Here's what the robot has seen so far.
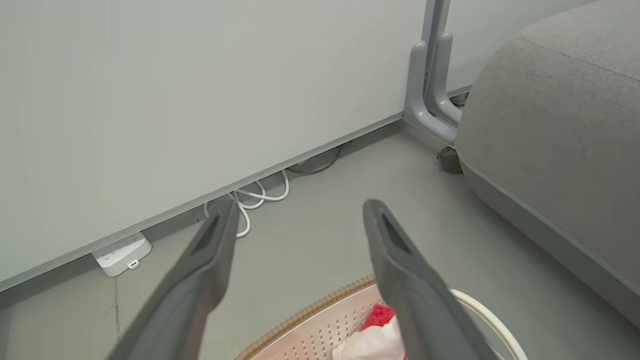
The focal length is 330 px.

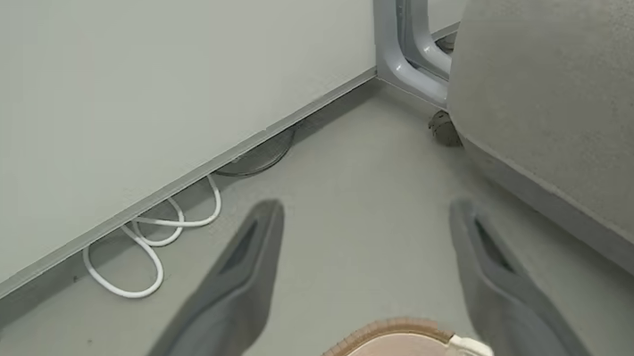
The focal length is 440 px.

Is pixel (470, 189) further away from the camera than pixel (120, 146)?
Yes.
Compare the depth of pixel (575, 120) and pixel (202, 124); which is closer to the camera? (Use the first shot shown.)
Pixel (575, 120).
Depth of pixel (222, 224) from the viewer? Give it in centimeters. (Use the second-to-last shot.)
9.2 cm.
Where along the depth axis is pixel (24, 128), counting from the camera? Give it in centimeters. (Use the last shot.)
45.9 cm.
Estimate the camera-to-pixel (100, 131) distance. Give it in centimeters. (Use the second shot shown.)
50.7 cm.
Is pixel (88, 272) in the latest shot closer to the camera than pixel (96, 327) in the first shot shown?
No.
